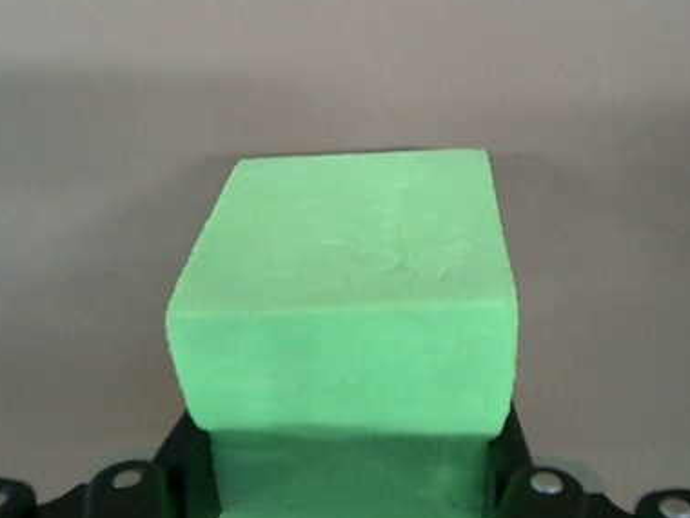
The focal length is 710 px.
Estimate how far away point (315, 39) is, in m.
0.178
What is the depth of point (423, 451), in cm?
12.5
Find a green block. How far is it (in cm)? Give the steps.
Pixel: (344, 320)
Edges: (169, 348), (514, 348)
Apparent size = 514 − 169 = 345 px
Physical size ≈ 5.7 cm
Distance from the camera = focal length × physical size ÷ apparent size = 710 × 5.7 ÷ 345 = 11.7 cm
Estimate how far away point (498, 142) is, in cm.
18.8
